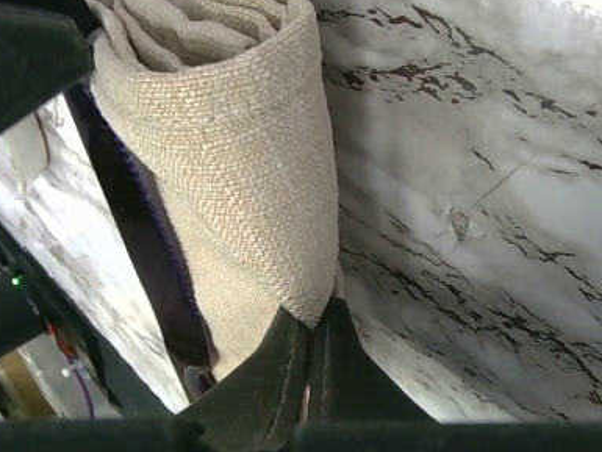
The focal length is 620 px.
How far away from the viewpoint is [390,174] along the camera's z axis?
120mm

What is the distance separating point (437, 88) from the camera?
0.329ft

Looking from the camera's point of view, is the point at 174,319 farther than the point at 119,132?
Yes

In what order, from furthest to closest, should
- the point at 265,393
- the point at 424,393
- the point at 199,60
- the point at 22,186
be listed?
1. the point at 22,186
2. the point at 424,393
3. the point at 199,60
4. the point at 265,393

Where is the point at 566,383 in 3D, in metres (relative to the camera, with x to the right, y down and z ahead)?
(0.049, 0.029, 0.110)

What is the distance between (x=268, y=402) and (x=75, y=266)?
33.8 centimetres

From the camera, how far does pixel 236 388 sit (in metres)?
0.092

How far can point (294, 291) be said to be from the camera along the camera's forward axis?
0.122m

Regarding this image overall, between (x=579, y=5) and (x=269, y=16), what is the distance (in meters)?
0.055

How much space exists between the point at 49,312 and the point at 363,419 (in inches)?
19.21

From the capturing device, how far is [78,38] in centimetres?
12.8

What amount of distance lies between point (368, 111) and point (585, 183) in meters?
0.044

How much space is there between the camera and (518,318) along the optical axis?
0.366 ft

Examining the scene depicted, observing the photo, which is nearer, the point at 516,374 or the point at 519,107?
the point at 519,107

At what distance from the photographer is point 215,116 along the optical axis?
9.8cm

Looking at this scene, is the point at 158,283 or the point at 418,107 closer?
the point at 418,107

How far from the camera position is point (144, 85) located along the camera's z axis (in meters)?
0.099

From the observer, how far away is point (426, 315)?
13.3 cm

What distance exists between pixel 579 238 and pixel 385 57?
1.75 inches

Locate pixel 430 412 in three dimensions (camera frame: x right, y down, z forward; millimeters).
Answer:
(33, 47, 152)

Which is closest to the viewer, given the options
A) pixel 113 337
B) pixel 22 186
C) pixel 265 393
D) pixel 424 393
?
pixel 265 393

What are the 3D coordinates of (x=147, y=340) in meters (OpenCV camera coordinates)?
(-0.084, 0.063, 0.345)

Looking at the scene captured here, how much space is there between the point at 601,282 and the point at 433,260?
3.5 centimetres
